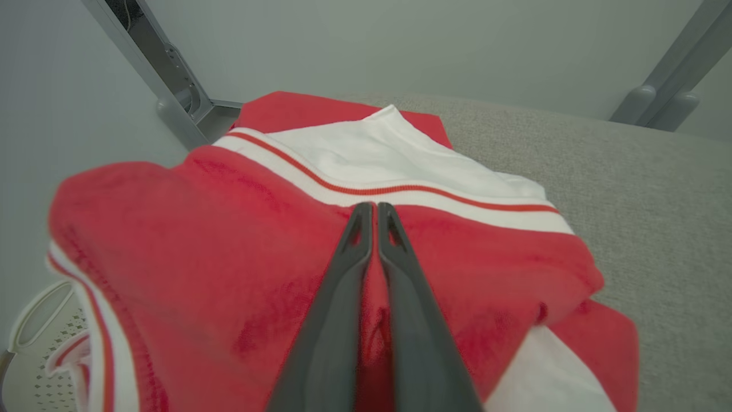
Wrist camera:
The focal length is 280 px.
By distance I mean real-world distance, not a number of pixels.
Measured point to point, point [144, 96] and point [88, 66] are 0.089 metres apart.
The estimated depth of point [88, 66] from the camera is 0.381 metres.
Comparing point [144, 96] and point [80, 161], the more distant object is point [144, 96].
Point [620, 65] appears at a camera distance of 0.417 metres.
Point [642, 276] has a depth from the camera of 0.144 metres.
The 3D distance between point [204, 74] and point [642, 276] comes to 0.885 metres.
